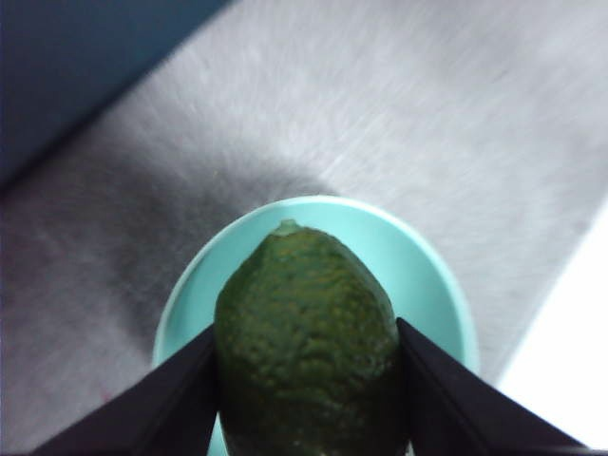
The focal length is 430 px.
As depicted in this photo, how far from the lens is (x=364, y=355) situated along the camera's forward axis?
0.309 ft

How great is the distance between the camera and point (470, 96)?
0.26m

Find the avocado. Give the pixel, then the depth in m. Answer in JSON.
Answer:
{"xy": [306, 347], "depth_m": 0.091}

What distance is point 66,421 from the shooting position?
0.18 m

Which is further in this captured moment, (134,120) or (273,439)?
(134,120)

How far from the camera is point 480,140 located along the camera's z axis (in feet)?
0.85

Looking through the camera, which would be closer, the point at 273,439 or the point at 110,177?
the point at 273,439

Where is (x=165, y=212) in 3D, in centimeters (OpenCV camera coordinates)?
(-6.8, -0.8, 20.3)

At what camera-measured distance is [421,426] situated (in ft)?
0.32

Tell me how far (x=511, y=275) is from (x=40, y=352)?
24.0cm

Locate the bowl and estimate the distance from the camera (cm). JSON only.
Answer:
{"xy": [427, 275], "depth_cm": 18.0}

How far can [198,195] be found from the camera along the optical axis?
208mm

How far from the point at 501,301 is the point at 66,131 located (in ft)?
0.79

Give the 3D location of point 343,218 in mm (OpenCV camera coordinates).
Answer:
(13, -4, 177)

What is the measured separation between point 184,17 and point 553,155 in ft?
0.76

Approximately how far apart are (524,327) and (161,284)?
0.20 meters

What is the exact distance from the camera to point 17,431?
0.573ft

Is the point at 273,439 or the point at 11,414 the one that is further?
the point at 11,414

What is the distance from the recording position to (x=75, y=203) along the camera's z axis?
0.635 feet
